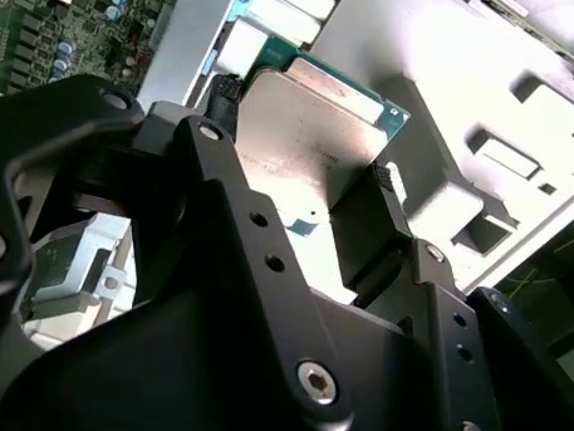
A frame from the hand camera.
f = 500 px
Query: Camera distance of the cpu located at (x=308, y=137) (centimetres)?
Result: 14.7cm, roughly.
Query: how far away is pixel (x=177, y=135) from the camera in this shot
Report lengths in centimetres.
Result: Close to 11.3cm.
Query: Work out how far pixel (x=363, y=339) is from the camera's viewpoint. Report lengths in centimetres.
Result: Around 9.2cm.
